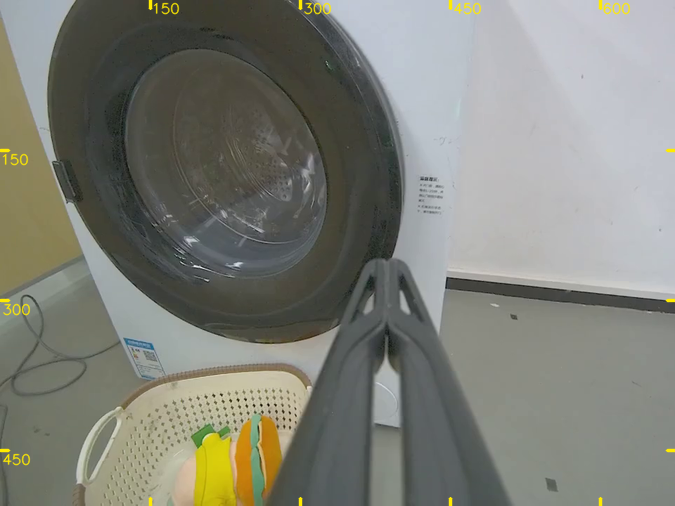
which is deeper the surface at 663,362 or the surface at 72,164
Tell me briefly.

Looks like the surface at 663,362.

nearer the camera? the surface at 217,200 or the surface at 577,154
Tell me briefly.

The surface at 217,200 is nearer the lens.

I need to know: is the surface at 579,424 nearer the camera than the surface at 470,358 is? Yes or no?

yes

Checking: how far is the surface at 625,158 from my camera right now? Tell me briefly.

Somewhere near 29.0 inches.

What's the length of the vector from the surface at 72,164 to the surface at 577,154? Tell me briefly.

39.0 inches

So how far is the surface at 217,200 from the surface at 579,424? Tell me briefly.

That's roughly 30.8 inches.

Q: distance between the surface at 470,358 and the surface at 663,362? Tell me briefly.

roughly 18.4 inches

